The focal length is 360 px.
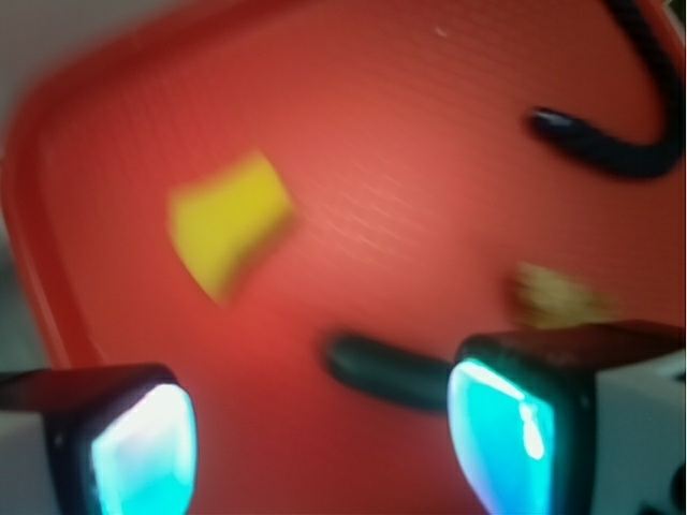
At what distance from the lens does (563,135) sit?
0.16 metres

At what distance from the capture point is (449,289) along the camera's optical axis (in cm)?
16.9

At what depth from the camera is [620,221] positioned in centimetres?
16.7

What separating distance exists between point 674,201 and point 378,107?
0.533ft

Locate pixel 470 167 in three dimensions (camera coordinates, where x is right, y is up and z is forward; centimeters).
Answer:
(7.0, 4.6, 17.0)

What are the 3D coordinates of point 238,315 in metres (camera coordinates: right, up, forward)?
(-0.043, -0.026, 0.172)

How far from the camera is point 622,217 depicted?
0.547 feet

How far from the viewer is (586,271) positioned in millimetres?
167

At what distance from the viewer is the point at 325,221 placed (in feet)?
0.56

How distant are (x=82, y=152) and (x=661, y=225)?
301mm

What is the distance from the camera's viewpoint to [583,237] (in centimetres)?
16.7

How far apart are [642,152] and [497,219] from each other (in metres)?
0.08

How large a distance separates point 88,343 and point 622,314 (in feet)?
0.88

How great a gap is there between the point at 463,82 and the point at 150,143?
159mm

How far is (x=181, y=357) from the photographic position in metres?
0.17

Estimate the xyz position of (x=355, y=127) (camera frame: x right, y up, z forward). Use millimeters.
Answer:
(14, 66, 172)

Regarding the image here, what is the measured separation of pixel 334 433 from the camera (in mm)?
169

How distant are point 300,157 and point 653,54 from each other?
201mm
